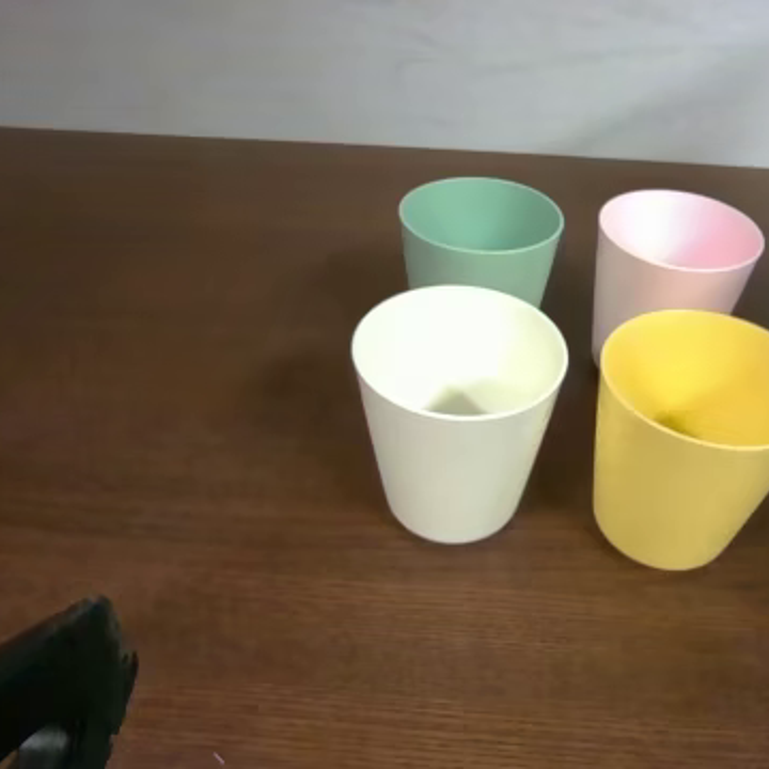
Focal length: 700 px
Relative to the gripper, the yellow plastic cup at [712, 391] is on the right.
Compared with the fingertips, the green cup at [479, 223] sits off to the side by 0.7 centimetres right.
The lateral correction needed for the pink plastic cup at [680, 244] is to the right.
The green cup at [479, 223] lies ahead of the gripper tips, along the gripper axis, by 29.6 centimetres.
